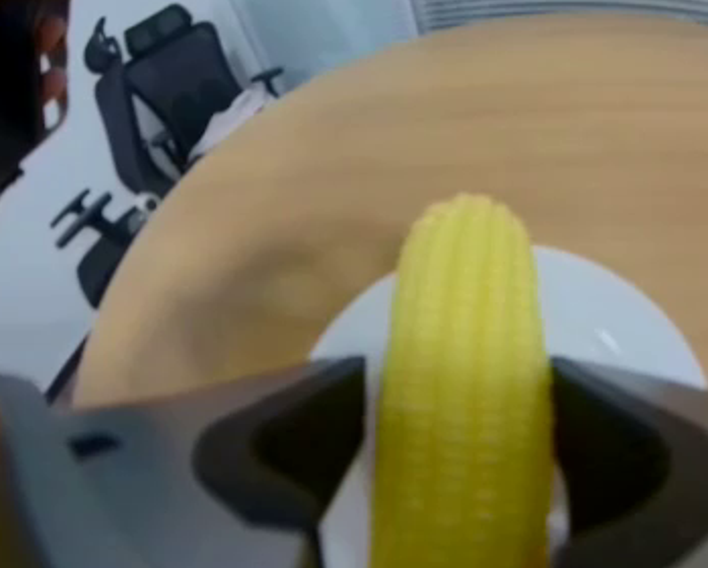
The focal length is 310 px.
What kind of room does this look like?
Probably an office
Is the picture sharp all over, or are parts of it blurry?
It's rather soft overall, with noticeable blur on the gripper and the background.
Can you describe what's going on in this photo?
A gripper with dark fingers is holding a yellow ear of corn upright over a white dish on a rounded wooden table. Behind the table, there's a black office chair with a headrest on a pale floor.
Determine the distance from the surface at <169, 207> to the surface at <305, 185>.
Looks like 19.7 centimeters.
